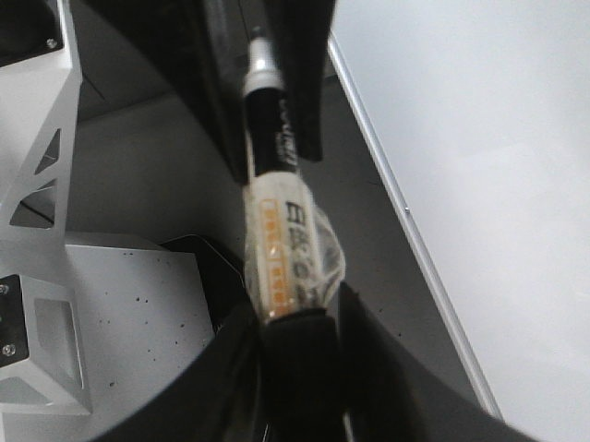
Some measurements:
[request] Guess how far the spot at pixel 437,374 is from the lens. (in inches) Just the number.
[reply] 41.4
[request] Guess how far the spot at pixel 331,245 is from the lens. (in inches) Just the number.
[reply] 4.7
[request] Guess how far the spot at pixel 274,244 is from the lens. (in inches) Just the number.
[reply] 4.3
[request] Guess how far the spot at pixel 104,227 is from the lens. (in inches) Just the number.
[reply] 48.3
